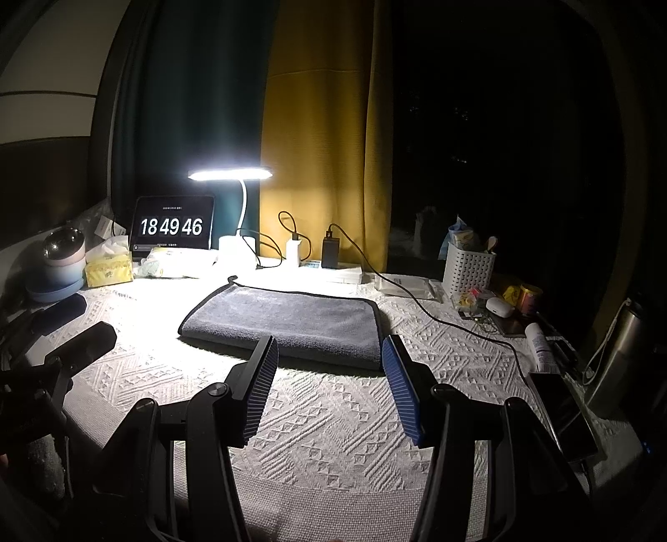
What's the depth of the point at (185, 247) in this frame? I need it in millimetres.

585

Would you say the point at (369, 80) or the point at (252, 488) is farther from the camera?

point at (369, 80)

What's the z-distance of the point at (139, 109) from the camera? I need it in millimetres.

501

